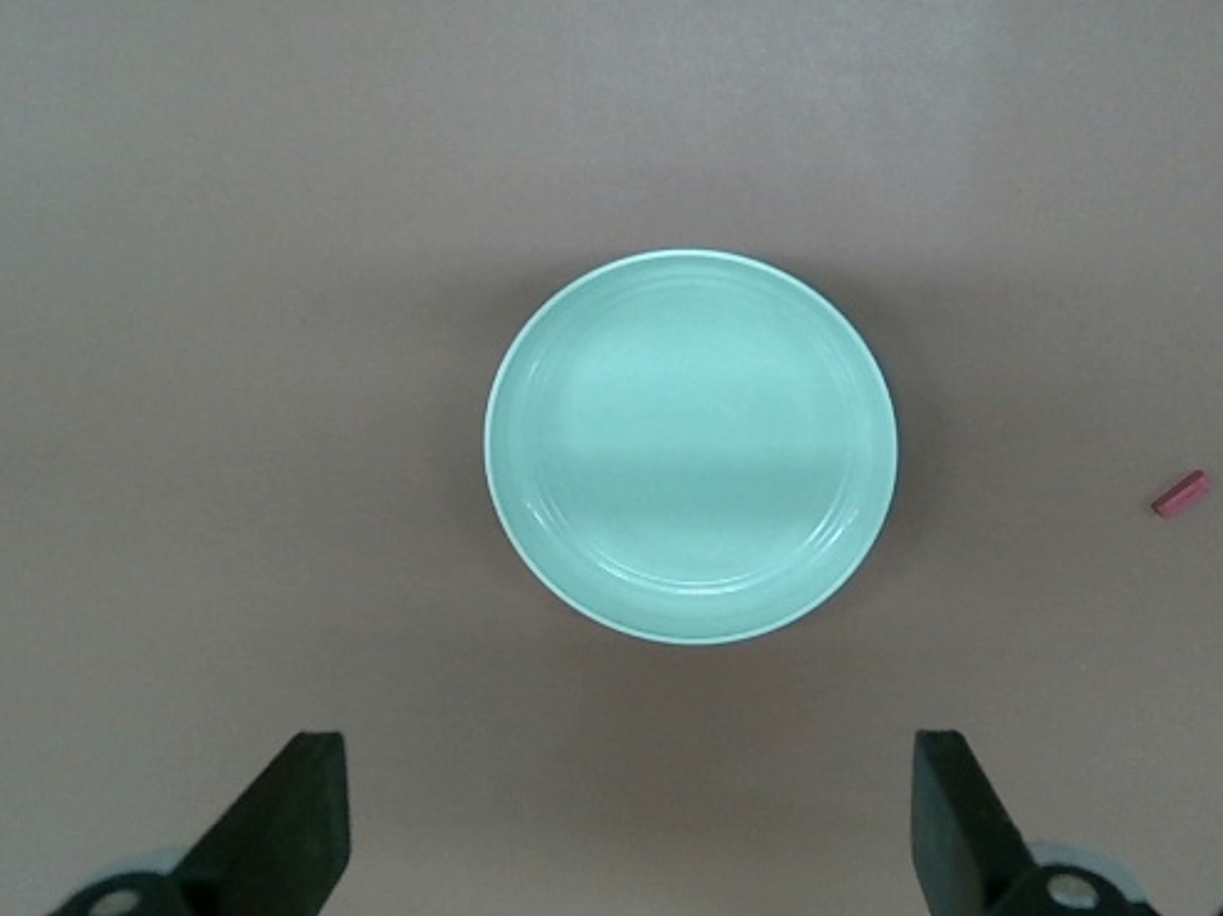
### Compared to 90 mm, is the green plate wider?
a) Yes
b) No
a

